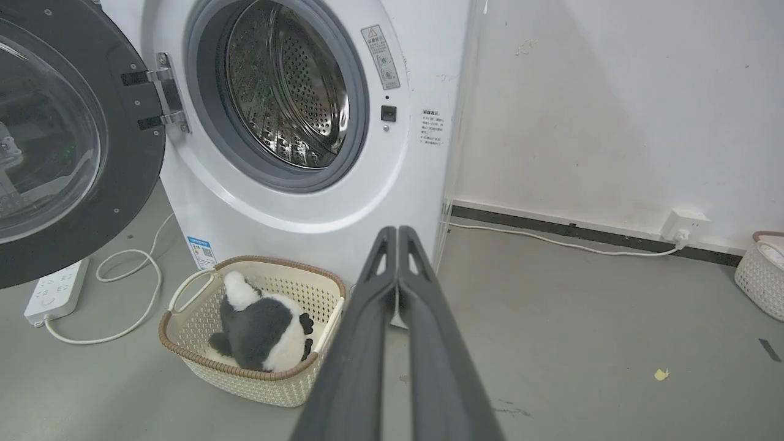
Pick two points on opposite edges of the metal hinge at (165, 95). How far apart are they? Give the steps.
Actual size ≈ 11.6 cm
Edge pixels: (155, 57), (174, 125)
Apparent size = √((174 − 155)² + (125 − 57)²) = 71 px
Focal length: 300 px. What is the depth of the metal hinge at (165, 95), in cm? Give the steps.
Distance = focal length × actual size ÷ apparent size = 300 × 11.6 ÷ 71 = 49.0 cm
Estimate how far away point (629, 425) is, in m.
0.521
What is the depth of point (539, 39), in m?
0.749
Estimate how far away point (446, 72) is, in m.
0.369
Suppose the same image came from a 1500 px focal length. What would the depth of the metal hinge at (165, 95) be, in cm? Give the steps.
Distance = focal length × actual size ÷ apparent size = 1500 × 11.6 ÷ 71 = 245.1 cm
